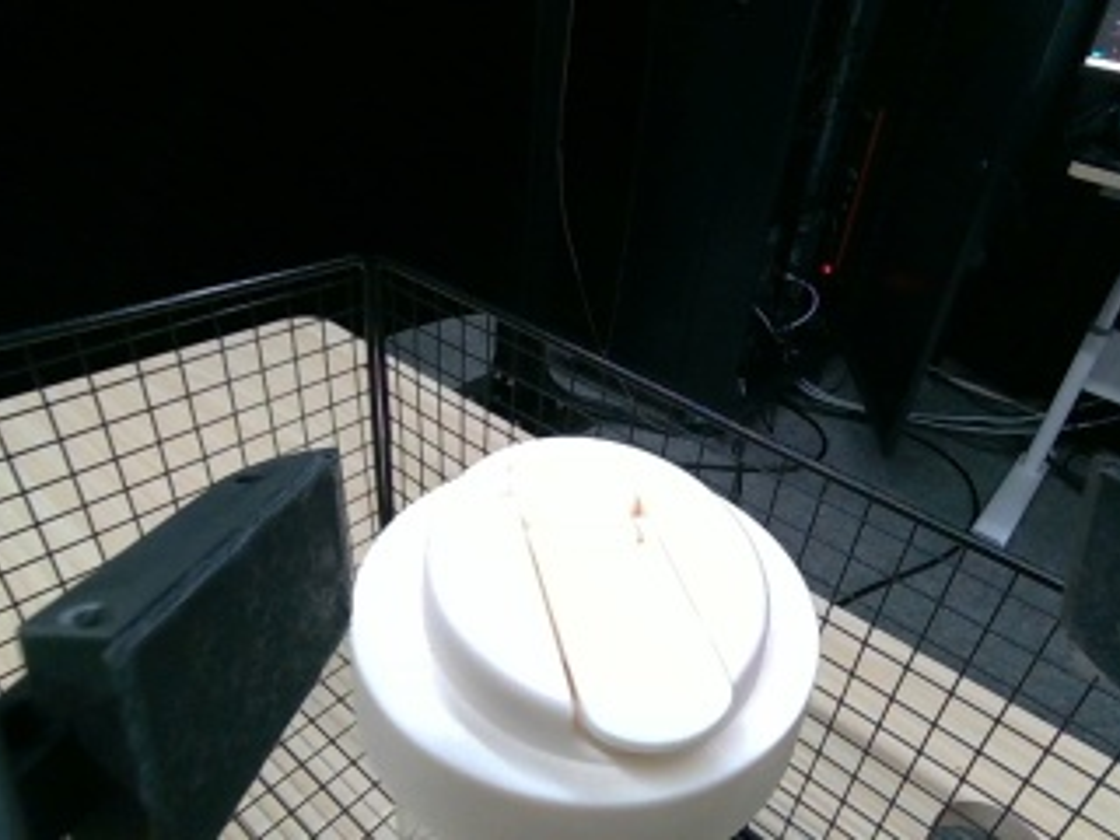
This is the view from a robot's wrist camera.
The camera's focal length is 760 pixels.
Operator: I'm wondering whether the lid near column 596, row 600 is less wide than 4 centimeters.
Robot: no
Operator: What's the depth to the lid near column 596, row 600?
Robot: I'd estimate 12.6 centimeters.
